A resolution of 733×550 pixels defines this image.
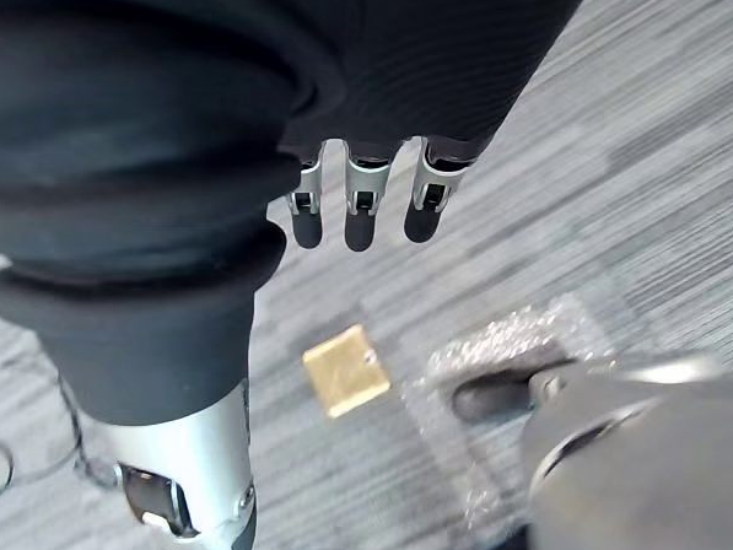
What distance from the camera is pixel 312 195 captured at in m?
0.133

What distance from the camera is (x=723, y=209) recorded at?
0.572m

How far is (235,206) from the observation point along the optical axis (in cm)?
5.1

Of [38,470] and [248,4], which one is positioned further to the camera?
[38,470]

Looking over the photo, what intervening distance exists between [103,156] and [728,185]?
79.8 centimetres

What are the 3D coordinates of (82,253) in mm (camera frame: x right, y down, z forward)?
(-33, -2, 43)

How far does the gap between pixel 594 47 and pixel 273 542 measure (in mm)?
968

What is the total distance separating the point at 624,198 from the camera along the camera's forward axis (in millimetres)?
597

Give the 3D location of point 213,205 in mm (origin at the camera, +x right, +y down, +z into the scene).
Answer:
(-19, -9, 47)

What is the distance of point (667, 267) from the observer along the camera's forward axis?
22.47 inches

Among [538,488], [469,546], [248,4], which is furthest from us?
[469,546]

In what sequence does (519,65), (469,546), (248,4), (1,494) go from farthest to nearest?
(1,494) → (469,546) → (519,65) → (248,4)

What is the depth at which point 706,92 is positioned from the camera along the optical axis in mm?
607

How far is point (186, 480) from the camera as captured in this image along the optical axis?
0.068m

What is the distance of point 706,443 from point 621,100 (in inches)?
24.11

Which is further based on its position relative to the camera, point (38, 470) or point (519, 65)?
point (38, 470)

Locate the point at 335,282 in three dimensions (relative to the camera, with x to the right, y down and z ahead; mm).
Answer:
(-52, 15, 630)

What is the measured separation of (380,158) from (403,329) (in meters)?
0.497

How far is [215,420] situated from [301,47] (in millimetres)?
63

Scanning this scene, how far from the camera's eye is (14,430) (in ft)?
2.300

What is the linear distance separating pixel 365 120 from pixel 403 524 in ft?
2.041

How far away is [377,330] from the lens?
23.75 inches

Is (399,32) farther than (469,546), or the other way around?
(469,546)
